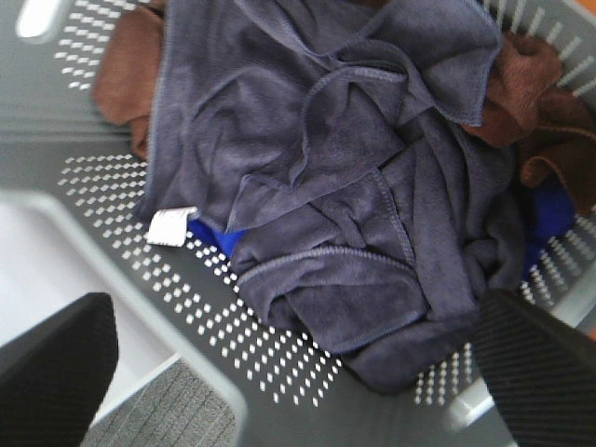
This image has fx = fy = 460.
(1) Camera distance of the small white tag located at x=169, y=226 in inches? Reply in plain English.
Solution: Measured from the camera, the small white tag located at x=169, y=226 is 12.9 inches away.
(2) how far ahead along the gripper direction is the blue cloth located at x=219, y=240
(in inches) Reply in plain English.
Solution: Along where the gripper points, the separation between its tips and the blue cloth located at x=219, y=240 is 9.1 inches.
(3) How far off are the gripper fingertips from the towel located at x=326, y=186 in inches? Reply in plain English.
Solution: The towel located at x=326, y=186 is located 9.0 inches from the end effector's fingertips.
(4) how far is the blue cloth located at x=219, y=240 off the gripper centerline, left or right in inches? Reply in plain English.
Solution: The side offset from the fingertips to the blue cloth located at x=219, y=240 works out to 2.3 inches left.
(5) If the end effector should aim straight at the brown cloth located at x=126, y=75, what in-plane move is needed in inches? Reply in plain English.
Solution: The alignment correction needed for the brown cloth located at x=126, y=75 in the gripper's own frame is 5.2 inches left and 1.4 inches up.
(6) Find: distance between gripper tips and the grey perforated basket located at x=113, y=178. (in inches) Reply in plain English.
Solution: The gap from the gripper tips to the grey perforated basket located at x=113, y=178 is around 11.4 inches.
